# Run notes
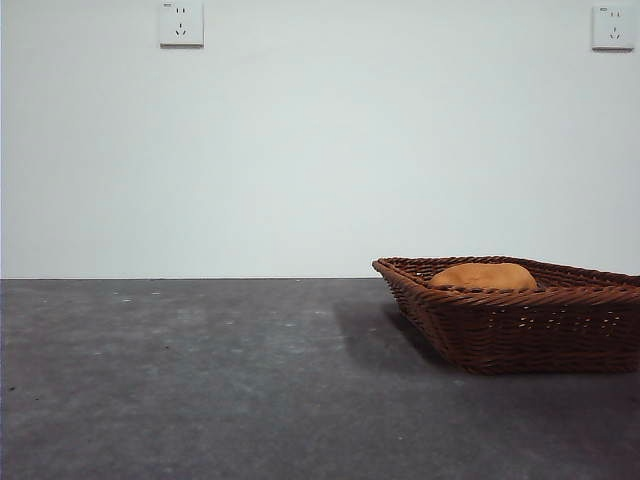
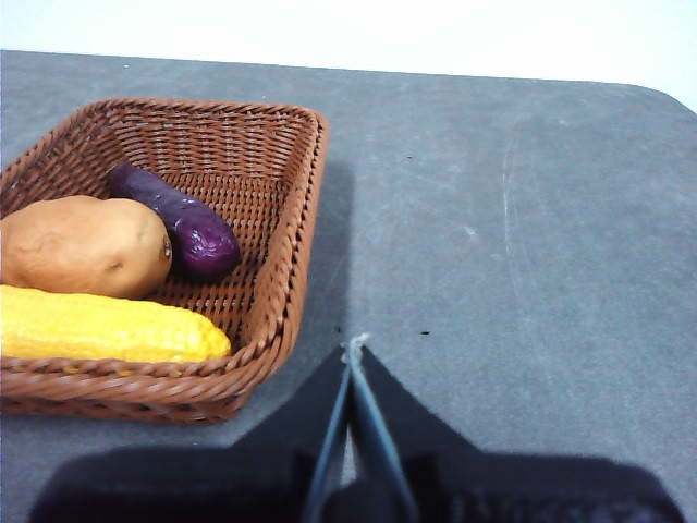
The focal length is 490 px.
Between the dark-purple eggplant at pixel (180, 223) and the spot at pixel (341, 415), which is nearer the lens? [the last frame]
the spot at pixel (341, 415)
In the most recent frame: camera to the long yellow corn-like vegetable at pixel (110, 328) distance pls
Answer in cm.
21.9 cm
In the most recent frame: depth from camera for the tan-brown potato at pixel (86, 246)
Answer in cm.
24.0 cm
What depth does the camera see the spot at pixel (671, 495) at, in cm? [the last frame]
22.4 cm
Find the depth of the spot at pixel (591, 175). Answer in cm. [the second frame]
47.0 cm
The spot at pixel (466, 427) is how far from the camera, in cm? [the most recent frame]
24.6 cm
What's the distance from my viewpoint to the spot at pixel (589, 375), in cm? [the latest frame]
27.7 cm
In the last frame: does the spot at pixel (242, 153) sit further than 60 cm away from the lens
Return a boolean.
false
